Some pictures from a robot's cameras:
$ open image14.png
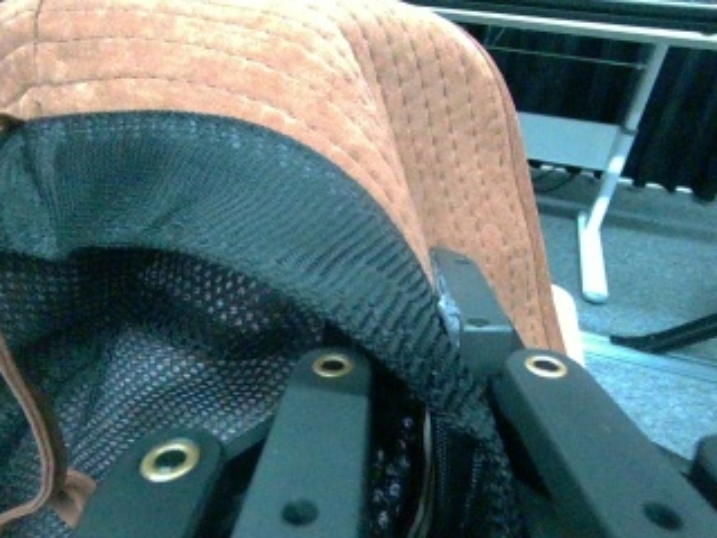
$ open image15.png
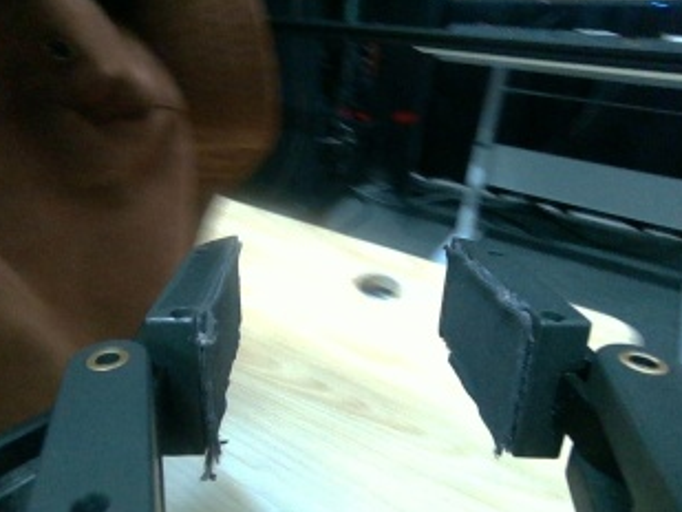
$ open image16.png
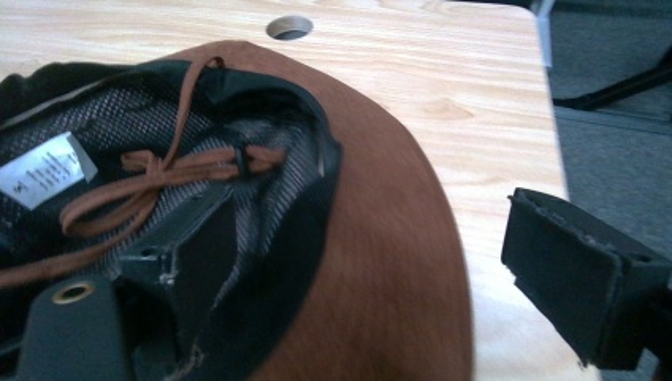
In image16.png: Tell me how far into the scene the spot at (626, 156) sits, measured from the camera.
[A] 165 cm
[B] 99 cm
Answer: B
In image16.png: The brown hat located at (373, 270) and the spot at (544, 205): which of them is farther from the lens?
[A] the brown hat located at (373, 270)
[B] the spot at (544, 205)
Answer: A
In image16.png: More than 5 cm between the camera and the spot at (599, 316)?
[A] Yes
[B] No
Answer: A
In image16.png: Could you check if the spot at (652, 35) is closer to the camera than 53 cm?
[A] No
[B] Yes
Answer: A
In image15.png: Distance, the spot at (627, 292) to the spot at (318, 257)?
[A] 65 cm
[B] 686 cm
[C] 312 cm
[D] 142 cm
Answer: D
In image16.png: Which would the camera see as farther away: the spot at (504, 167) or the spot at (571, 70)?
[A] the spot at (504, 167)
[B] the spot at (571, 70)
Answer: B
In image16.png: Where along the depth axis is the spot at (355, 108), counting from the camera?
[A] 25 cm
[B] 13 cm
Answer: A
